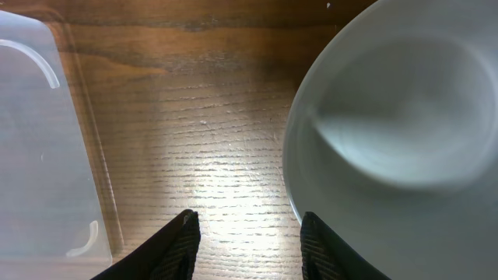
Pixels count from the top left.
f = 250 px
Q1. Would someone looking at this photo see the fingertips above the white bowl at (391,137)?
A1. no

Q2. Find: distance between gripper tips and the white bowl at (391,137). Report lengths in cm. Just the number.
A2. 9.2

